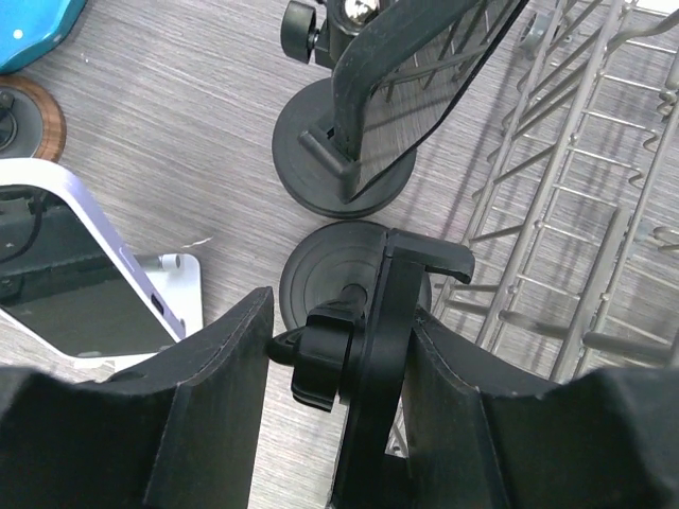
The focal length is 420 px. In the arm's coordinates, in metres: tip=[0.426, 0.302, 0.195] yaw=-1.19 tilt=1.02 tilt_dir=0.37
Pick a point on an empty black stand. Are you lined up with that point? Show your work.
Empty black stand: at (370, 350)
Where the gripper would land if lowered vertically: (333, 304)
Offset right in the image ≈ 0.010 m
Offset up in the image ≈ -0.013 m
Image right, in the arm's axes = (cos(yaw), sin(yaw)) = (cos(-1.19), sin(-1.19)) = (0.372, -0.928)
Image up, in the arm's axes = (-sin(yaw), cos(yaw)) = (0.928, 0.372)
Move = offset right × image right + offset up × image up = 0.010 × (0.372, -0.928) + (-0.013) × (0.928, 0.372) = (-0.008, -0.014) m
Goal = tip + move = (0.426, 0.302) + (-0.008, -0.014) = (0.418, 0.288) m
Distance to move = √((-0.008)² + (-0.014)²) = 0.016 m
Lined up (within 0.02 m)? 0.016 < 0.02, so yes
